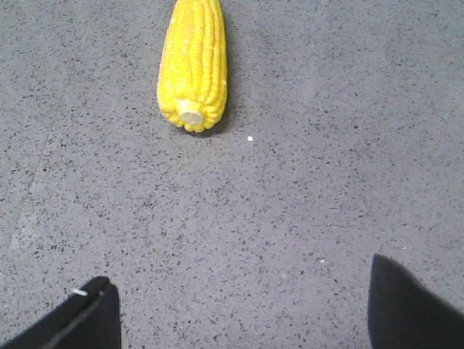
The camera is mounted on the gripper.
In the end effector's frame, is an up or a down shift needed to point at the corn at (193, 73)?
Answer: up
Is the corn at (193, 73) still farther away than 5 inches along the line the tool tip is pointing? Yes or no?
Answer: yes
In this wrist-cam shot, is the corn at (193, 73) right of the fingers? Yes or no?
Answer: no
